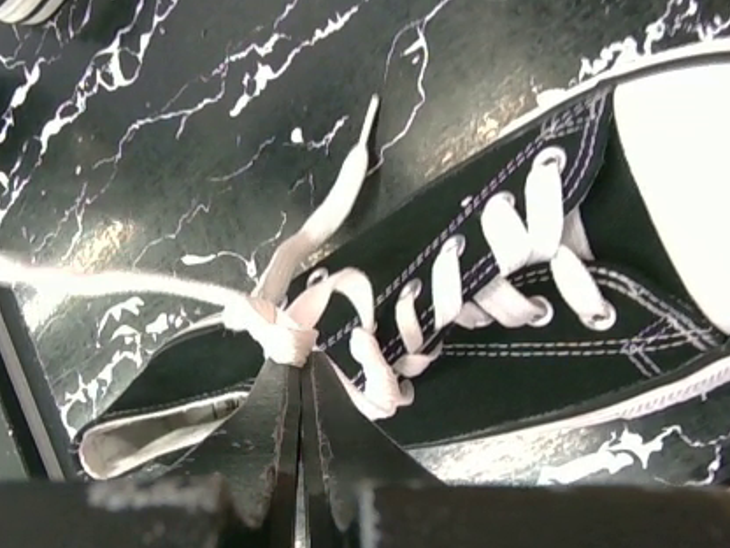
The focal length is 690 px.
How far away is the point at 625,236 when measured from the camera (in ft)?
0.583

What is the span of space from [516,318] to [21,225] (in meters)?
0.286

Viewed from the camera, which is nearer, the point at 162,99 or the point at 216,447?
the point at 216,447

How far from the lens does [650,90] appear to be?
0.580ft

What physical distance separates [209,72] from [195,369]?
0.435 feet

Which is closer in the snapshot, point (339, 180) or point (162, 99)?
point (339, 180)

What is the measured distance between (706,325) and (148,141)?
241mm

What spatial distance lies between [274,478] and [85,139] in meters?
0.299

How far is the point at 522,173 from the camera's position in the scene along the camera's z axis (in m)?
0.188

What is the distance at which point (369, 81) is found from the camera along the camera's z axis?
25.7cm

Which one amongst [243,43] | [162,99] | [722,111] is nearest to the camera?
[722,111]

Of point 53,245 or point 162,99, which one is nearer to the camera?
point 162,99

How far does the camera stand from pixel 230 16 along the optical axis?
0.287m

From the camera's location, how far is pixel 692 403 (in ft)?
0.688

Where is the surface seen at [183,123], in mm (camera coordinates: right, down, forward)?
(-81, -67, 301)

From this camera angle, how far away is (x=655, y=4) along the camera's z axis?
0.211m

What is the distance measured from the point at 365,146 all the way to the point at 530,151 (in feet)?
0.269

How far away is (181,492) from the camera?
3.4 centimetres

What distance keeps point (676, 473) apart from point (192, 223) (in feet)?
0.681

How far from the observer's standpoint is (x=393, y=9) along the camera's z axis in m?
0.251

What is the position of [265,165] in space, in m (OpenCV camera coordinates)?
(-0.041, -0.044, 0.280)

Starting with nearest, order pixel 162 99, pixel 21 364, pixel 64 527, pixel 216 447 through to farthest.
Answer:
pixel 64 527 < pixel 216 447 < pixel 162 99 < pixel 21 364

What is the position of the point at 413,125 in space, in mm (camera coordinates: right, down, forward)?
(17, -53, 249)
